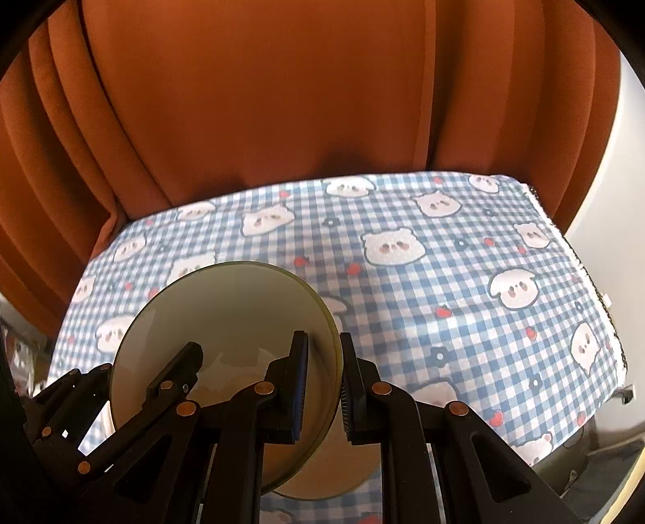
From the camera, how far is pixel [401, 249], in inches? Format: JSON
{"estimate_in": 14.8}
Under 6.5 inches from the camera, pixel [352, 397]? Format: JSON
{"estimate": true}
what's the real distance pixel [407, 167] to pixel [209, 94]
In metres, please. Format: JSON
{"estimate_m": 0.425}
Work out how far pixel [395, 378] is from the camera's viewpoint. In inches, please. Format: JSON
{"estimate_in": 9.9}
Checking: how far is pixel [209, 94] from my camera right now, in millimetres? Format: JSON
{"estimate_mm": 332}
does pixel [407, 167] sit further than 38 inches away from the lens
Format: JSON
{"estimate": false}
